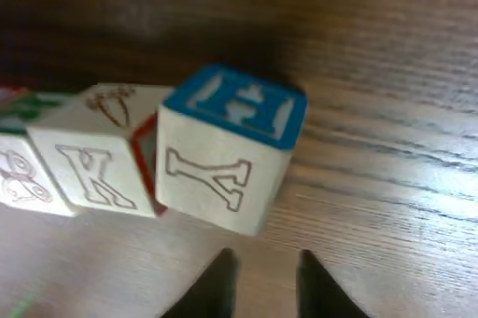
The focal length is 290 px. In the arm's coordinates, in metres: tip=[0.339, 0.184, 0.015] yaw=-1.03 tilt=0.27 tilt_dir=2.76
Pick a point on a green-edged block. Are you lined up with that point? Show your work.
Green-edged block: pixel (8, 116)
Spot straight below the gripper: (277, 213)
Offset right in the picture ≈ -0.078 m
Offset up in the picture ≈ 0.045 m
Picture right, in the arm's axes = (cos(yaw), sin(yaw)) = (cos(-1.03), sin(-1.03)) = (0.515, -0.857)
Picture up, in the arm's axes = (-sin(yaw), cos(yaw)) = (0.857, 0.515)
Move = offset right · picture right + offset up · picture up = -0.078 · (0.515, -0.857) + 0.045 · (0.857, 0.515) = (-0.002, 0.090) m
New position = tip + move = (0.339, 0.184) + (-0.002, 0.090) = (0.337, 0.274) m
Distance to move = √((-0.002)² + 0.090²) = 0.090 m
Lined up (within 0.02 m)? 0.090 ≥ 0.02, so no
